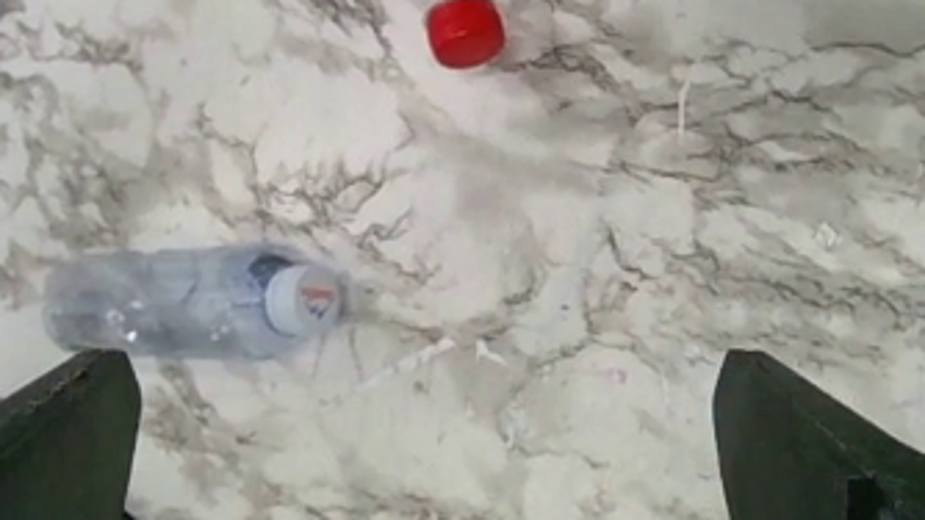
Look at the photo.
Which side of the image would the white-labelled bottle located at (234,302) move toward on its way to the red cap located at (461,20), the left or the right?

right

In terms of width, is the white-labelled bottle located at (234,302) smaller than 100 mm? True or false?

true

Toward the red cap located at (461,20) in the image: is the white-labelled bottle located at (234,302) moved up or down?

up

